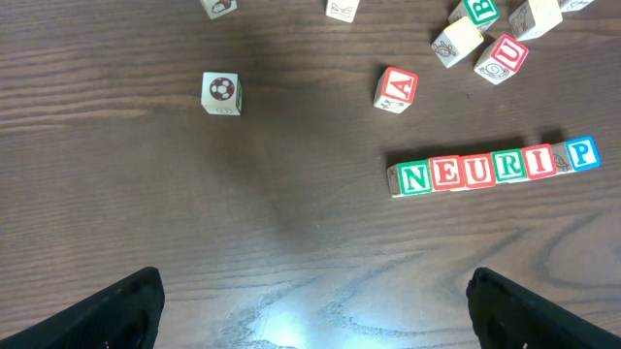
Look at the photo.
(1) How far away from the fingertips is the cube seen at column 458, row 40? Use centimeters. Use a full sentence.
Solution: Right now, the cube seen at column 458, row 40 is 29.4 cm from the gripper tips.
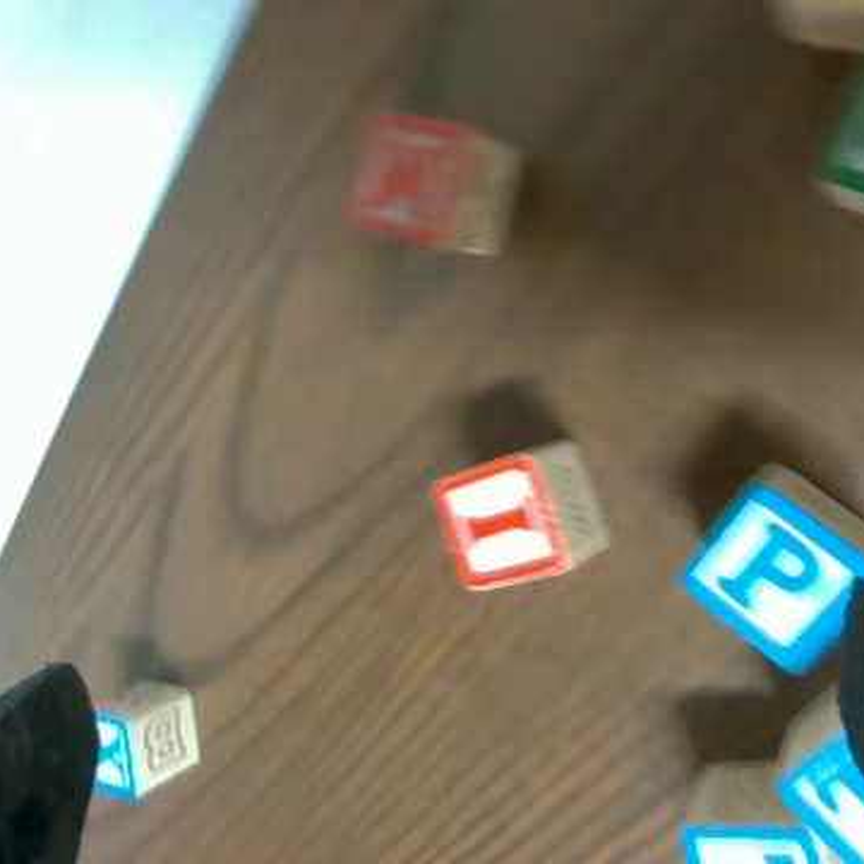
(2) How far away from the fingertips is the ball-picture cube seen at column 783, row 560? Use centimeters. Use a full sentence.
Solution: Right now, the ball-picture cube seen at column 783, row 560 is 9.7 cm from the gripper tips.
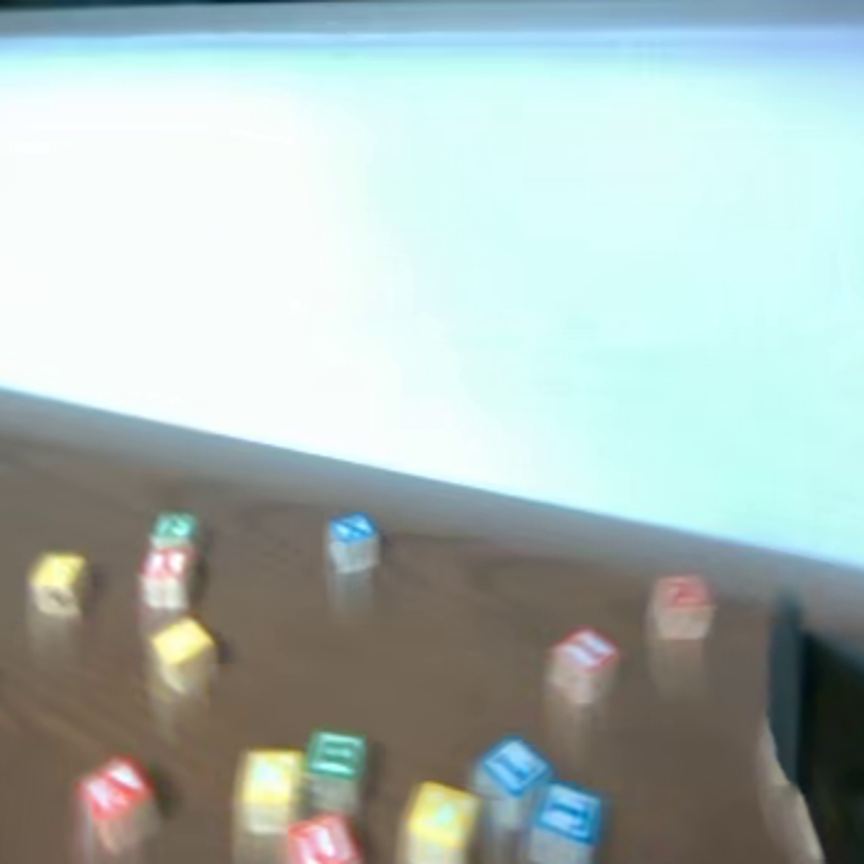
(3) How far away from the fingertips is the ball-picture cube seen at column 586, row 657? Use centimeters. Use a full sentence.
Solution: Right now, the ball-picture cube seen at column 586, row 657 is 42.4 cm from the gripper tips.
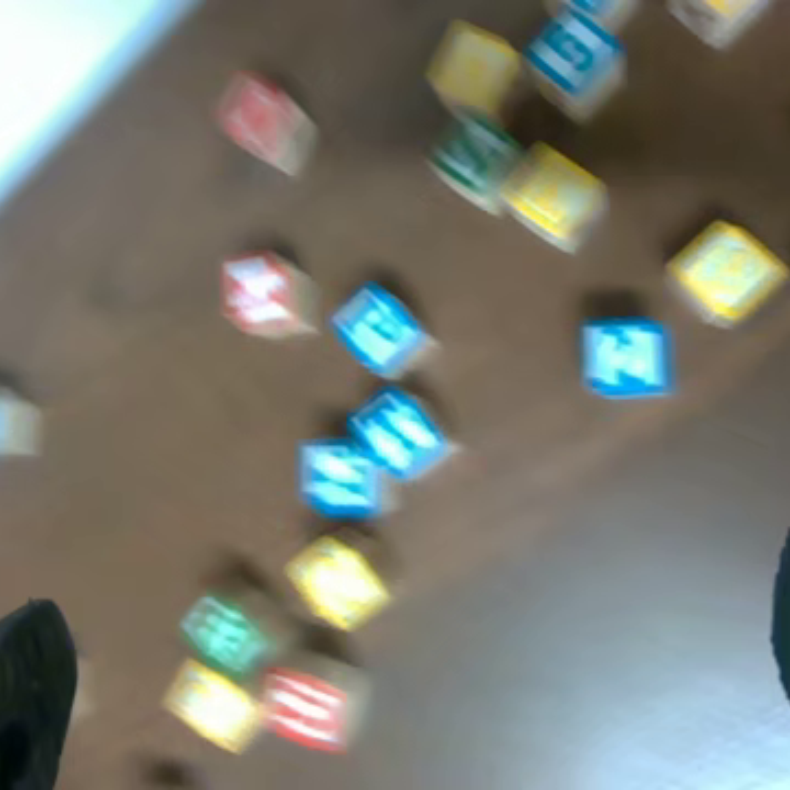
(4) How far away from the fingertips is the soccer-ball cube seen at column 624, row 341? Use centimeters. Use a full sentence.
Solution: Right now, the soccer-ball cube seen at column 624, row 341 is 23.4 cm from the gripper tips.
